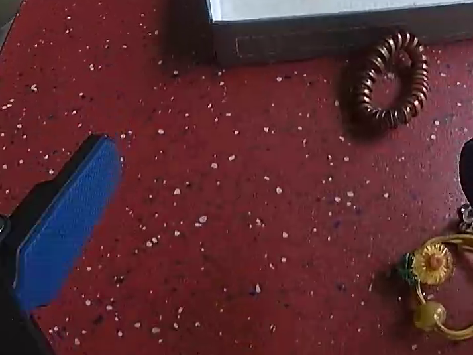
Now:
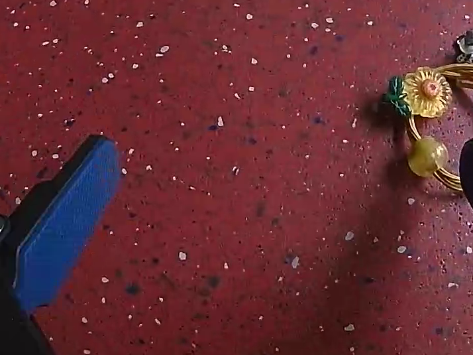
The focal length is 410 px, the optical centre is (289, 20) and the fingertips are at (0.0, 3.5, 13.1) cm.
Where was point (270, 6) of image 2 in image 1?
[297, 180]
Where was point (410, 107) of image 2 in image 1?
[418, 278]
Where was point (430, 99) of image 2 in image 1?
[434, 270]
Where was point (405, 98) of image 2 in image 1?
[413, 271]
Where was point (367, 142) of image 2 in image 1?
[380, 305]
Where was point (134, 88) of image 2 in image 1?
[177, 254]
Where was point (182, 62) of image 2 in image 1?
[220, 232]
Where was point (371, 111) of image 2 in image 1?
[385, 276]
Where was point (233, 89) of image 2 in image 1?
[267, 260]
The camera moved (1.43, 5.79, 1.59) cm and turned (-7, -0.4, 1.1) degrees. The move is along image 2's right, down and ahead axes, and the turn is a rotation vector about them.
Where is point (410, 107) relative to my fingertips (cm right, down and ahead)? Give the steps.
In image 1: (418, 278)
Lens distortion: too large to triangulate
Depth by eye ≈ 13.6 cm
Right of the camera ≈ 4.2 cm
Down from the camera ≈ 3.0 cm
Offset = (right, down, depth) - fingertips = (4.2, 3.0, 13.6) - (0.0, 3.5, 13.1) = (4.2, -0.5, 0.5) cm
Would the fingertips close on that exact spot? maybe
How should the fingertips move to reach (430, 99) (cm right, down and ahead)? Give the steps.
In image 1: (434, 270)
Lens distortion: too large to triangulate
Depth by eye ≈ 13.8 cm
Right of the camera ≈ 5.0 cm
Down from the camera ≈ 2.8 cm
Offset = (right, down, depth) - fingertips = (5.0, 2.8, 13.8) - (0.0, 3.5, 13.1) = (5.0, -0.7, 0.7) cm
Would the fingertips close on that exact spot? no
